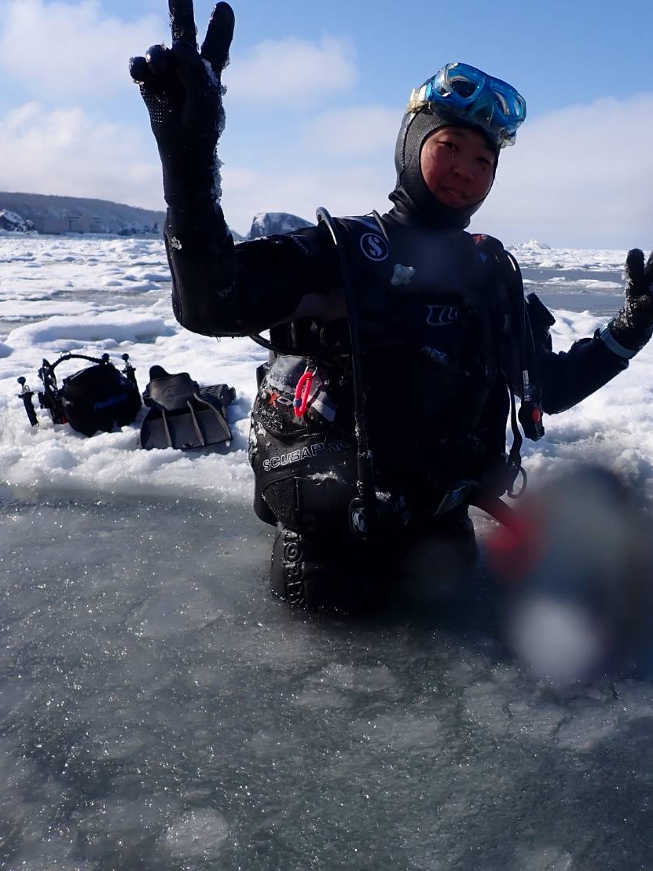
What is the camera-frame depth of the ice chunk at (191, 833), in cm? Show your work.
Edges: (164, 833), (229, 832)
Physical size across the line of sight ≈ 13.3 cm
Size in pixels = √((229 − 164)² + (833 − 832)²) = 65 px
Focal length ≈ 670 px
Depth = focal length × physical size ÷ size in pixels = 670 × 13.3 ÷ 65 = 137.1 cm
